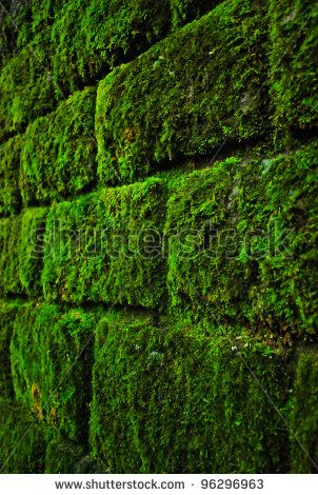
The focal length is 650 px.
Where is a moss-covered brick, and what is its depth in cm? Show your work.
Pixel: (185, 399)
Edges: (93, 378), (282, 420)
Size in the image = √((282 − 93)² + (420 − 378)²) = 194 px
Real size ≈ 29.0 cm
Distance = focal length × real size ÷ size in the image = 650 × 29.0 ÷ 194 = 97.2 cm
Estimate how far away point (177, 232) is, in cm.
100.4
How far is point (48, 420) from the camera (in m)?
1.292
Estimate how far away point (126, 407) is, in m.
1.062
